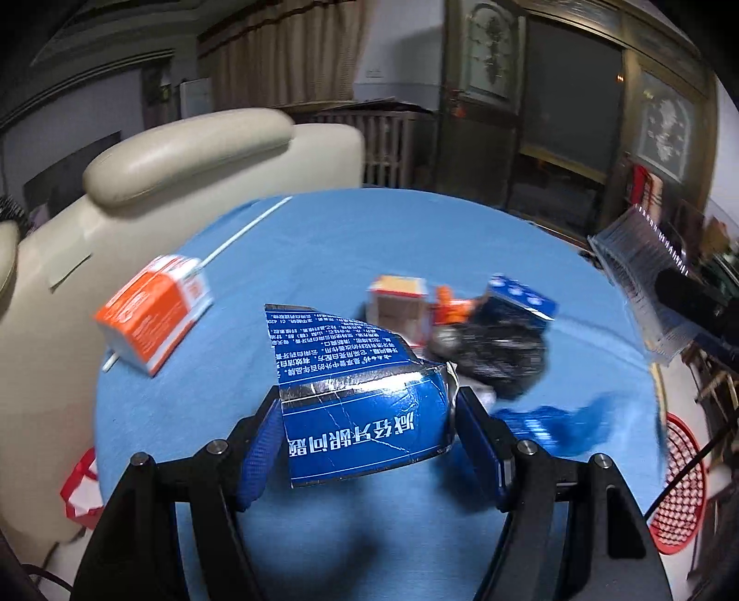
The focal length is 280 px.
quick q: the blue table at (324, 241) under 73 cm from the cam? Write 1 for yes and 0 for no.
1
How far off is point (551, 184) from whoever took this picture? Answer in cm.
Looks like 202.7 cm.
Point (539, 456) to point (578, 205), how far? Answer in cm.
Around 295.7 cm.
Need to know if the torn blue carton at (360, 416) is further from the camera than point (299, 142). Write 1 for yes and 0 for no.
0
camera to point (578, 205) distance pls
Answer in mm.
Roughly 1991 mm.
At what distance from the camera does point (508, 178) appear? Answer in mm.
That's 2011 mm.
